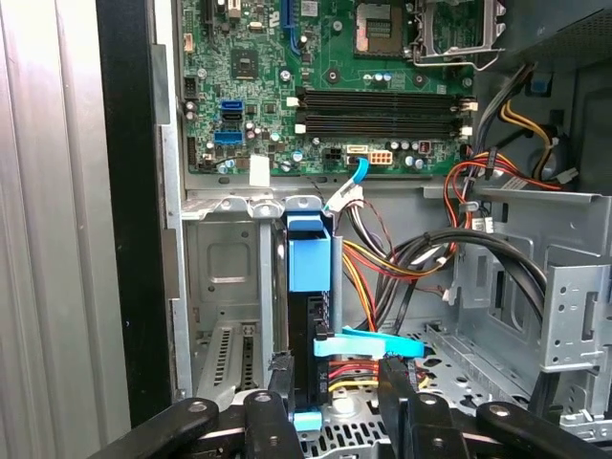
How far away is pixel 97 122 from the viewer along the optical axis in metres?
0.309

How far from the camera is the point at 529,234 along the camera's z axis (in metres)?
0.268

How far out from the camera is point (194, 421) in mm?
94

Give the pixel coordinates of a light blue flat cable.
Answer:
(369, 344)

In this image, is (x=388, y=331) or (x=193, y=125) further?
(x=388, y=331)

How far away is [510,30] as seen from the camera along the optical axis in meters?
0.291

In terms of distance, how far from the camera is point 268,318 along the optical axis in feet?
0.633

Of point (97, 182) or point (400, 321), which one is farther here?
point (400, 321)

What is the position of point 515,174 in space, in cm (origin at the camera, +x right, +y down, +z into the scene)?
(16.8, -4.8, 30.1)

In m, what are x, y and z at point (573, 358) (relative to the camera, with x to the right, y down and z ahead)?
(0.152, 0.070, 0.212)

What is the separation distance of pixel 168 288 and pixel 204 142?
170 millimetres

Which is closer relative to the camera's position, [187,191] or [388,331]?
[187,191]

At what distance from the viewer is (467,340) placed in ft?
1.140

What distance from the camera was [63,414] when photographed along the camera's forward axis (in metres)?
0.341

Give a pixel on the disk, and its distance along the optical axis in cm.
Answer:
[308,258], 18.8 cm

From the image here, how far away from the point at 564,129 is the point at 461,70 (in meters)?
0.125

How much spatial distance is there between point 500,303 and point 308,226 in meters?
0.277

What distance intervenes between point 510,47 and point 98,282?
0.391 meters

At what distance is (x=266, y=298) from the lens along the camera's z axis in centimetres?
19.1
